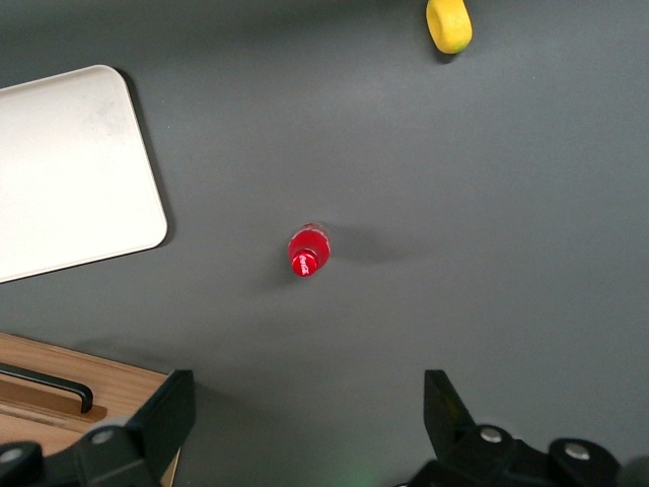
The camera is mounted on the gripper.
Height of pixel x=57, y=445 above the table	182 mm
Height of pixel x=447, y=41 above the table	33 mm
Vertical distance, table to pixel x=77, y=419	144 mm
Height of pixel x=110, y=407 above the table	104 mm
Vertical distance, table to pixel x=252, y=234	0 mm
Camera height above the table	596 mm
